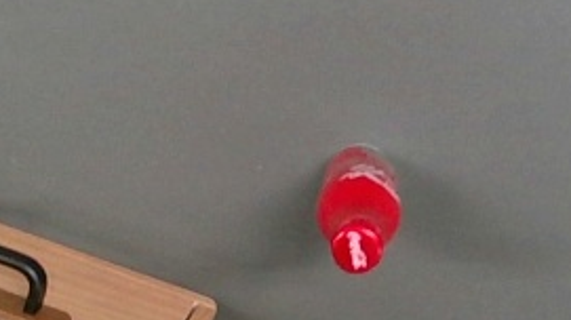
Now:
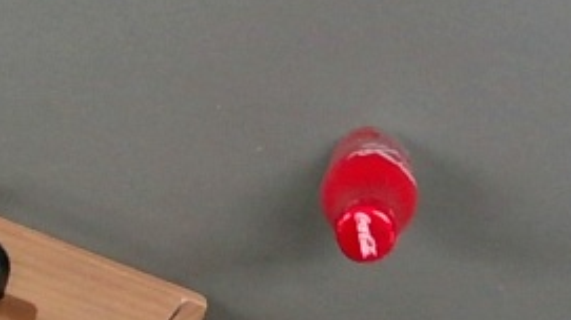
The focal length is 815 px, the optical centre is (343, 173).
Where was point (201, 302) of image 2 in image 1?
[210, 305]
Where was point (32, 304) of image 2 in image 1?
[67, 313]
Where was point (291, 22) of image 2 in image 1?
[286, 54]
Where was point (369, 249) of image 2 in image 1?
[360, 262]
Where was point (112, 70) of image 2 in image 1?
[126, 100]
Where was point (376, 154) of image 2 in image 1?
[364, 177]
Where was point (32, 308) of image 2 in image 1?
[67, 317]
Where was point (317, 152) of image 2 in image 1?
[311, 169]
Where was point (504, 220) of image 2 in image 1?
[480, 225]
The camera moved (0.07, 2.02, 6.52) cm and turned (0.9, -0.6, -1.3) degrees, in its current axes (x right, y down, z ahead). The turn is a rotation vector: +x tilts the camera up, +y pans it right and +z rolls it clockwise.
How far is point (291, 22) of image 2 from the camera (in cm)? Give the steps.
In image 1: (286, 54)
Lens distortion: small
Corrected for the turn = (286, 54) rotated by (-0.9, 0.6, 1.3) degrees = (297, 66)
Shift in y = 66 − 22 = 44 px
Pixels from centre = 66 − 173 = -107 px
Depth = (focal length × move down − pixels from centre × move ahead) ÷ shift = (815 × 2.02 − (-107) × 6.52) ÷ 44 = (1646.3 − (-697.64)) ÷ 44 = 2343.94 ÷ 44 = 53.3 cm
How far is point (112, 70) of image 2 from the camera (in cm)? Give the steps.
In image 1: (126, 100)
Lens distortion: small
Corrected for the turn = (126, 100) rotated by (-0.9, 0.6, 1.3) degrees = (137, 108)
Shift in y = 108 − 70 = 38 px
Pixels from centre = 108 − 173 = -65 px
Depth = (focal length × move down − pixels from centre × move ahead) ÷ shift = (815 × 2.02 − (-65) × 6.52) ÷ 38 = (1646.3 − (-423.8)) ÷ 38 = 2070.1 ÷ 38 = 54.5 cm
